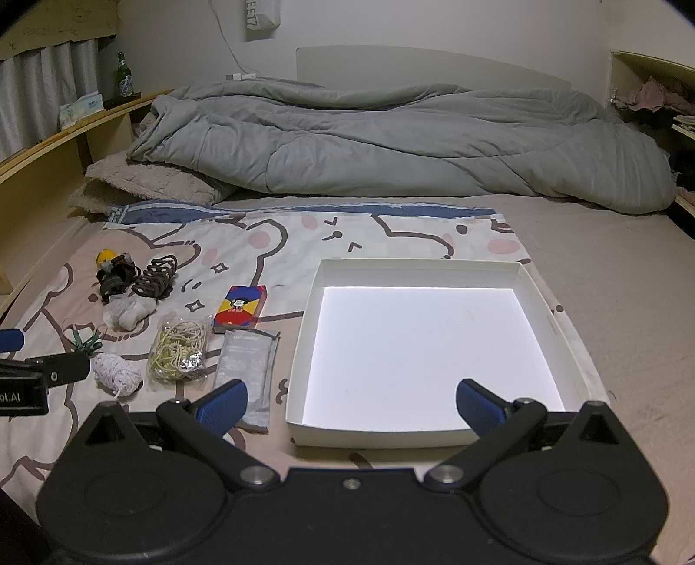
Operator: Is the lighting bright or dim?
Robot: The room is rather dimly lit, though objects are still clearly visible.
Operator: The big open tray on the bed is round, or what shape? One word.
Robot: Rectangular
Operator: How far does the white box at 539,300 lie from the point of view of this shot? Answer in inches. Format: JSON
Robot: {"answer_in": 16}
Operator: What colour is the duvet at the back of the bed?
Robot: Grey
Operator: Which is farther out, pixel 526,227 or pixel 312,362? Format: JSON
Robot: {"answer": "pixel 526,227"}
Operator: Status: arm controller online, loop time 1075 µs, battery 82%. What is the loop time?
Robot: 1075 µs
